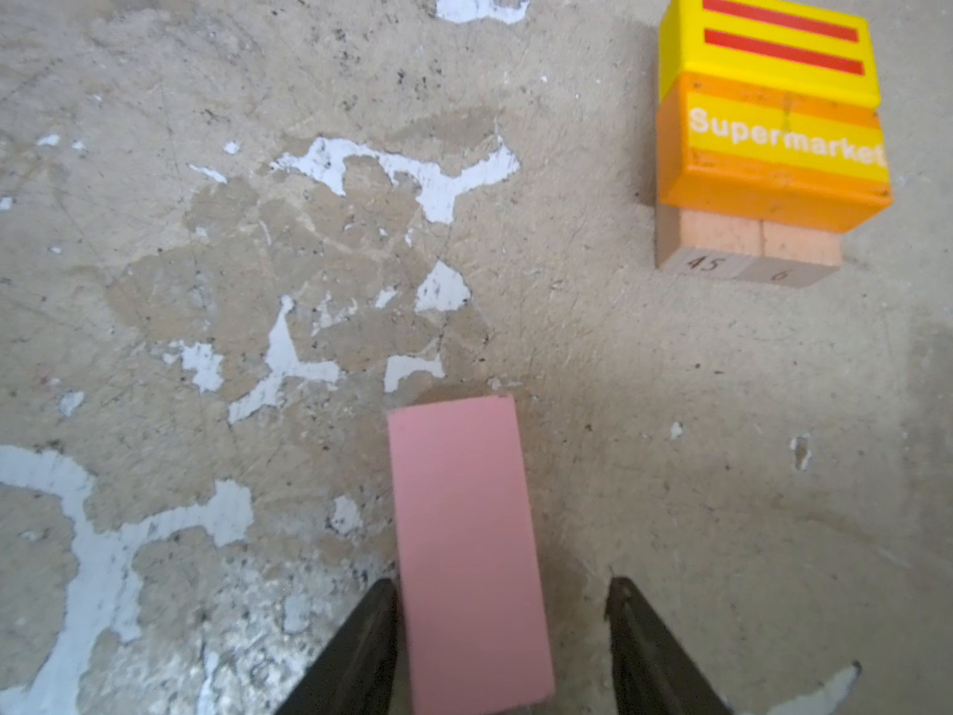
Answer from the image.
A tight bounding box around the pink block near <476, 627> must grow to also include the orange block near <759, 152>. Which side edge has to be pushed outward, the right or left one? right
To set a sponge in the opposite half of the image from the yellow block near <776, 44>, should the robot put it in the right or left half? left
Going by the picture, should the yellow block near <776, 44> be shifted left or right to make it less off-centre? left
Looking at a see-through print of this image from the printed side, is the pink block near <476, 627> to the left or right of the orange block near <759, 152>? left
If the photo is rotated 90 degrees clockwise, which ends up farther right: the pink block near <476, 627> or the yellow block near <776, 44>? the yellow block
